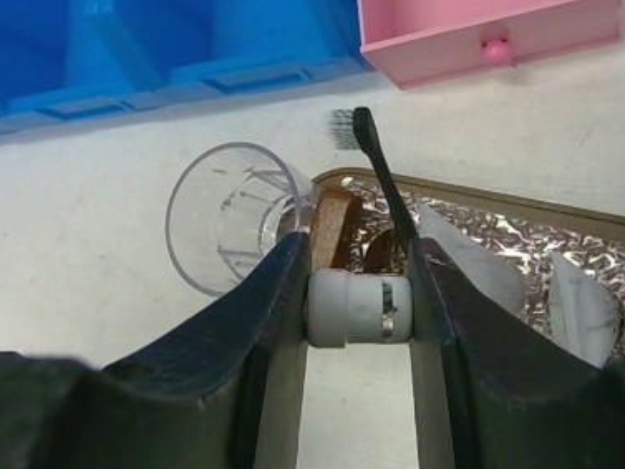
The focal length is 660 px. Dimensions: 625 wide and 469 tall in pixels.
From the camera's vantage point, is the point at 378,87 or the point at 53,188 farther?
the point at 53,188

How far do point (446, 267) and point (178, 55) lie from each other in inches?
15.76

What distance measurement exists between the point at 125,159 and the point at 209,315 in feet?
1.542

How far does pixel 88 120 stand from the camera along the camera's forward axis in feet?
1.854

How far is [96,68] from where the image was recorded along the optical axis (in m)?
0.566

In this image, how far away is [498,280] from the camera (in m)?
0.273

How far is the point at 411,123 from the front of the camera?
0.438 metres

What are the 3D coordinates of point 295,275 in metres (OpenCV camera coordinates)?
(-0.003, 0.007, 0.120)

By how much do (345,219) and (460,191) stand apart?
0.097 metres

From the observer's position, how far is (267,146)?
486 mm

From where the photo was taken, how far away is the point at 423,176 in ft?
1.410

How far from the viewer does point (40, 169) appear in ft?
1.911

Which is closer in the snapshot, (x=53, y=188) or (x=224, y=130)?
(x=224, y=130)

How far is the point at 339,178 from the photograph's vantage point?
1.401ft

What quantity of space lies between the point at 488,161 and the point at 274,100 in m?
0.170

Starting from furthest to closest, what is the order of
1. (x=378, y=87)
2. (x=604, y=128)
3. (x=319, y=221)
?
(x=378, y=87) → (x=604, y=128) → (x=319, y=221)

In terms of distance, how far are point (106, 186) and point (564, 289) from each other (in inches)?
16.85

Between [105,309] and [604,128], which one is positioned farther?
[105,309]

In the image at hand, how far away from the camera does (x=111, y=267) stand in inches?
21.04

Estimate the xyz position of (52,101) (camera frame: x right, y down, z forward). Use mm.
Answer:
(-199, -103, 511)

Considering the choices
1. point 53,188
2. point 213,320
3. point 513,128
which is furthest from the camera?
point 53,188

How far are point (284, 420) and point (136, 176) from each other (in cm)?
46.1

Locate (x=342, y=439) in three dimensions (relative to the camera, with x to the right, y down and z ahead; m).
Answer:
(0.020, 0.132, 0.435)
